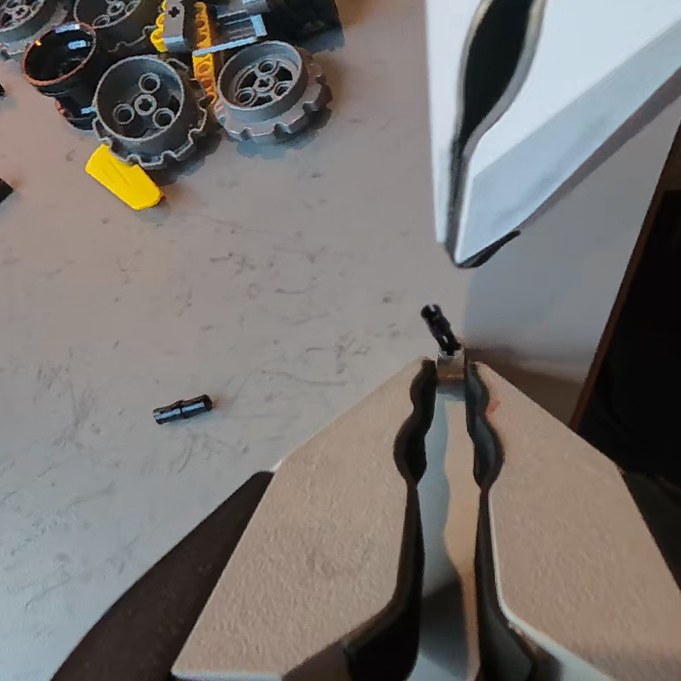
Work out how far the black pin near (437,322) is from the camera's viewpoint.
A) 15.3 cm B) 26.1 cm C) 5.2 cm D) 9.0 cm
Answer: A
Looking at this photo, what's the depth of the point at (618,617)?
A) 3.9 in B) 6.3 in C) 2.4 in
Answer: C
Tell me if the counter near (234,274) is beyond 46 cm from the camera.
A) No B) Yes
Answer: A
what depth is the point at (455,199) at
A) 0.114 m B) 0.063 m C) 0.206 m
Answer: A
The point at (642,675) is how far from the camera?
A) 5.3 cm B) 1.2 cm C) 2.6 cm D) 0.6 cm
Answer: A
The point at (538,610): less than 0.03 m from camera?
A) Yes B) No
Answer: B
